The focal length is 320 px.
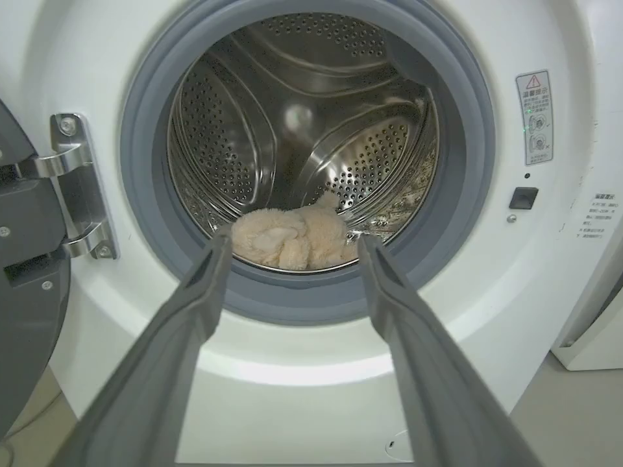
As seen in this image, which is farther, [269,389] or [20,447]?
[20,447]

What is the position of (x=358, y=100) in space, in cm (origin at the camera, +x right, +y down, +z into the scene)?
(8.7, -25.2, 59.3)

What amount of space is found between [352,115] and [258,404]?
51.4 cm

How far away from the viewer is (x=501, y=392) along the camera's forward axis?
42.5cm

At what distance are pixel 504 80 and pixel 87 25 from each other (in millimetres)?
328

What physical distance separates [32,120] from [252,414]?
1.342 ft

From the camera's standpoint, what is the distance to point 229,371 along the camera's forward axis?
38.6cm

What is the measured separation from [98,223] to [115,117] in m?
0.10

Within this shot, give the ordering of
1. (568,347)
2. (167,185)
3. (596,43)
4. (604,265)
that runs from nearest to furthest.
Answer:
(596,43), (167,185), (604,265), (568,347)

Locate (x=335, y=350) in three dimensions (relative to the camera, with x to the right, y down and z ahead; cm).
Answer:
(2.8, 14.6, 39.8)

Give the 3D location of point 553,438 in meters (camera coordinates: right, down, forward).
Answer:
(0.448, 0.381, 0.585)

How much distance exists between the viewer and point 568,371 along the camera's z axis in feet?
2.34

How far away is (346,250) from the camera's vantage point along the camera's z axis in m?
0.49

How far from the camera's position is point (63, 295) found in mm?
277

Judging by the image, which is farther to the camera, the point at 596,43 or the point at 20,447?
the point at 20,447

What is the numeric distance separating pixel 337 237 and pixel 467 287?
20.0 centimetres

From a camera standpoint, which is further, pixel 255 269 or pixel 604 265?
pixel 604 265

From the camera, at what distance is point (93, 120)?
10.01 inches

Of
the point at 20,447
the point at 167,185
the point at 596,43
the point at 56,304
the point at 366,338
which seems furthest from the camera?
the point at 20,447

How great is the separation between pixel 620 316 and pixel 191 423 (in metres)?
0.78

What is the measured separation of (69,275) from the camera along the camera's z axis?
0.926 feet

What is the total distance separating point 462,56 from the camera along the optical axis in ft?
0.80

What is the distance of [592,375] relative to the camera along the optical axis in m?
0.71
